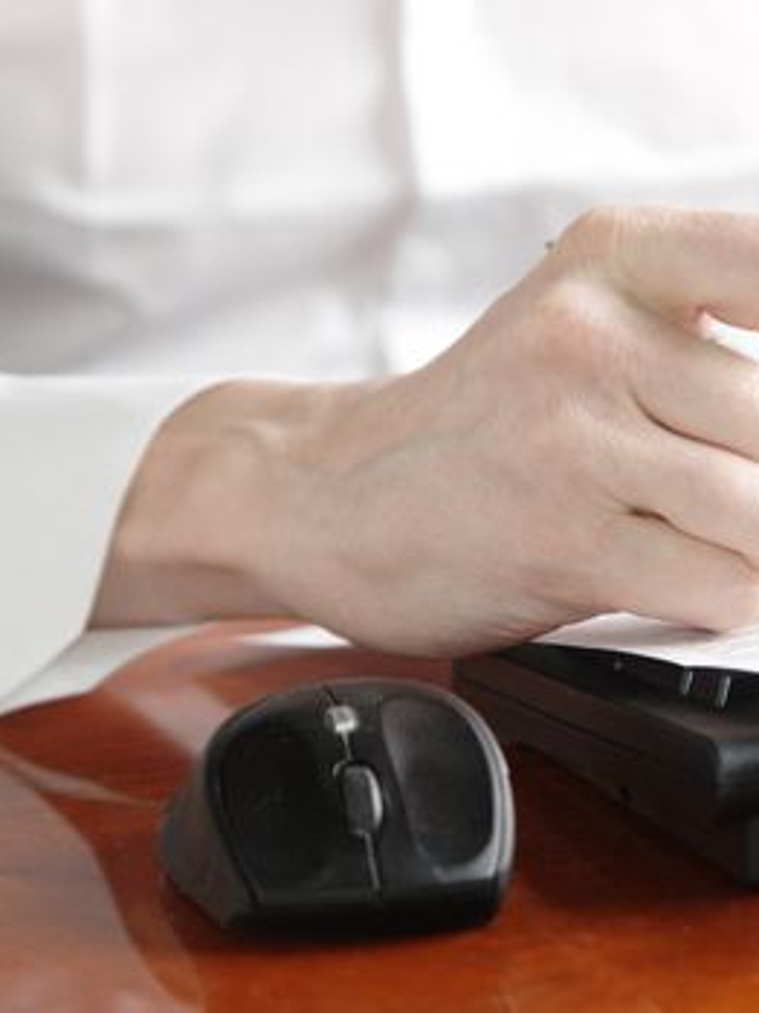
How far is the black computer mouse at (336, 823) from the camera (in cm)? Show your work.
Edges: (165, 814), (515, 814)
Real span ≈ 5.0 cm
Span in the image = 515 - 165 = 350 px
Focal length ≈ 3750 px
Depth = focal length * real span / span in the image = 3750 * 5.0 / 350 = 53.6 cm
